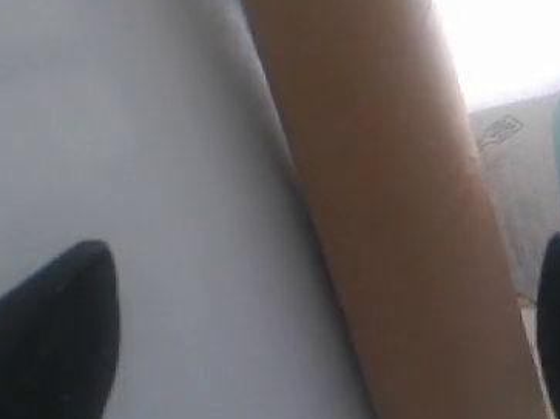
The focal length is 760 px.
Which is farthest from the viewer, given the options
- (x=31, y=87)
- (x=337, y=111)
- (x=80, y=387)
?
(x=337, y=111)

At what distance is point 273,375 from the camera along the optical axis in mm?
216

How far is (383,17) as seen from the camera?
0.188 meters

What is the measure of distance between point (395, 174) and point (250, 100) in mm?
50

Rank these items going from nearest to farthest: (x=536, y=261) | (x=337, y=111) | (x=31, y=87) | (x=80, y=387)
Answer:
(x=80, y=387) → (x=31, y=87) → (x=337, y=111) → (x=536, y=261)

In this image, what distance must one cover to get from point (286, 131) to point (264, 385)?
6.9cm

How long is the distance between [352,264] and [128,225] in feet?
0.216

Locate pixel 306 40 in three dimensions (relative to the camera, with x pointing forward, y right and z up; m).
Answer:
(0.192, 0.007, 0.043)

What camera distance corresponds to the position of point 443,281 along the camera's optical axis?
207 mm

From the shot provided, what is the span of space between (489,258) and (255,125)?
77 millimetres

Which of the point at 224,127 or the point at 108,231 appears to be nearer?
the point at 108,231

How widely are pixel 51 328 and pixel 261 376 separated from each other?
4.82 inches

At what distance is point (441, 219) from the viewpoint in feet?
0.665

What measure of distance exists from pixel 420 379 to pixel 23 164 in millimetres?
123

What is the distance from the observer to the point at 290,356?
22.3 centimetres

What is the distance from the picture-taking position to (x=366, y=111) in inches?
7.66

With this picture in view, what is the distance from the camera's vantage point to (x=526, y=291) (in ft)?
0.878

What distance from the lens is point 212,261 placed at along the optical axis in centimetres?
20.2

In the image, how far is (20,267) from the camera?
0.159 meters

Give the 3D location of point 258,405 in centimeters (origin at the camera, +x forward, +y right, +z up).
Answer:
(21.0, -0.5, -5.1)

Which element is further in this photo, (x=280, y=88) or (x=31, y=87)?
(x=280, y=88)

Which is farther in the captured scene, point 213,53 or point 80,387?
point 213,53

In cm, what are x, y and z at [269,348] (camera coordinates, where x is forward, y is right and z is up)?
(21.6, -0.3, -3.8)
